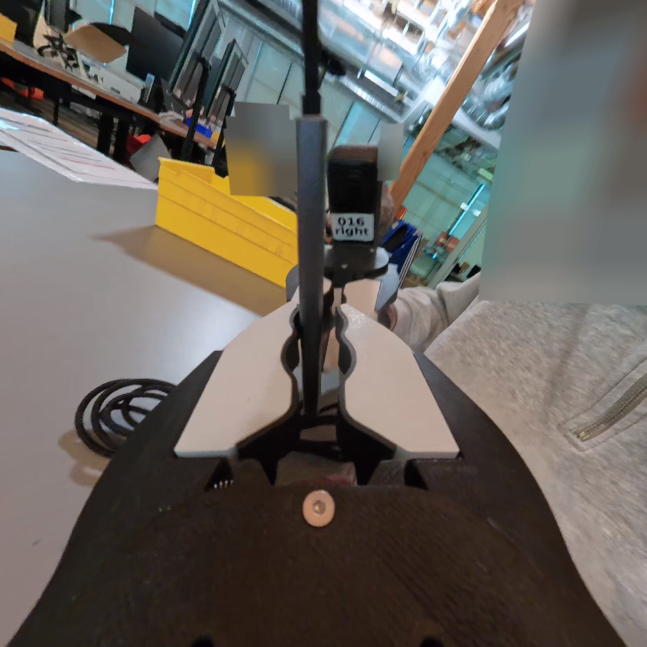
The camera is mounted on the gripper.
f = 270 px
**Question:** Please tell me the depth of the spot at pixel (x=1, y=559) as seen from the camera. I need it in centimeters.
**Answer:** 10.9cm

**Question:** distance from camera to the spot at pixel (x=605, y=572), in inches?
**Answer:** 6.2in

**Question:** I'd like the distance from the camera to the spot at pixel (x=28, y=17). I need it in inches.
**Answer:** 79.6in

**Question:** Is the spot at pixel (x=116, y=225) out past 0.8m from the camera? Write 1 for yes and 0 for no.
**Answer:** 0

